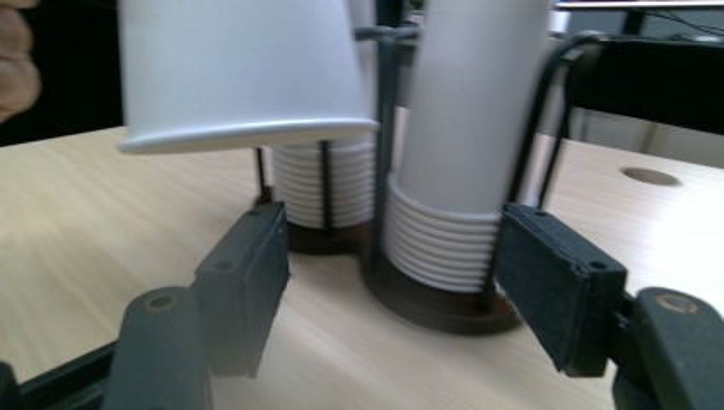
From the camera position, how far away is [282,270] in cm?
9.4

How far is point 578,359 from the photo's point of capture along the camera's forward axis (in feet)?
0.25

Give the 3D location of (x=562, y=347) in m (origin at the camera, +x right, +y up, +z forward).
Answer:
(0.043, -0.030, 0.078)

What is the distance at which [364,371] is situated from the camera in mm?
158

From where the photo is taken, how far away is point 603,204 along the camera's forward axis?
0.31m

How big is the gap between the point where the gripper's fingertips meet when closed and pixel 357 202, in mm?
126

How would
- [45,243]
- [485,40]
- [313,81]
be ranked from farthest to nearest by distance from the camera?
[45,243], [485,40], [313,81]

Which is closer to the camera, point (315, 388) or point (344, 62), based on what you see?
point (344, 62)

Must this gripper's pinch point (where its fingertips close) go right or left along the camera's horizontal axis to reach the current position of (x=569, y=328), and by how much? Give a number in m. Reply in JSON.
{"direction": "right", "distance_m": 0.034}

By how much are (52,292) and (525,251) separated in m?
0.23

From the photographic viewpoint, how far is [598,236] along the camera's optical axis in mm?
266

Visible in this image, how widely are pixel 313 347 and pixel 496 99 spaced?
0.437ft

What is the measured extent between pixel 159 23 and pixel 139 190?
0.829 feet

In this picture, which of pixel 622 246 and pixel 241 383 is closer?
pixel 241 383

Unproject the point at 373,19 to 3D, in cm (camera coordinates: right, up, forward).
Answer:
(0.7, 10.8, 21.6)

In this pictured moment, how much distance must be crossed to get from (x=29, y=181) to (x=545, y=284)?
0.40 meters

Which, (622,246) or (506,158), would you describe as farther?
(622,246)

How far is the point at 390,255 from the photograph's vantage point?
0.21 metres

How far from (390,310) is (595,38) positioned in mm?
147

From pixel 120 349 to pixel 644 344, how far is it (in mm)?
83

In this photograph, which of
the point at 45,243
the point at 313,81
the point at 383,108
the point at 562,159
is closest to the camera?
the point at 313,81

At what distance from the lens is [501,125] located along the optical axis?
0.15 meters

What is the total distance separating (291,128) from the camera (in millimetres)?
95

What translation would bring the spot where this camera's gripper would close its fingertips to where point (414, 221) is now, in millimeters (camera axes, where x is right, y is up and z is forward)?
(17, -2, 70)

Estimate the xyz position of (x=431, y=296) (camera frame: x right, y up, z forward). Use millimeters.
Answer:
(35, -46, 185)

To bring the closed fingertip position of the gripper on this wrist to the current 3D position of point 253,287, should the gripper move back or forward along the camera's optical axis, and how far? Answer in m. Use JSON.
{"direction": "back", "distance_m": 0.042}

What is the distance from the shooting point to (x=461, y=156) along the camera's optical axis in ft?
0.53
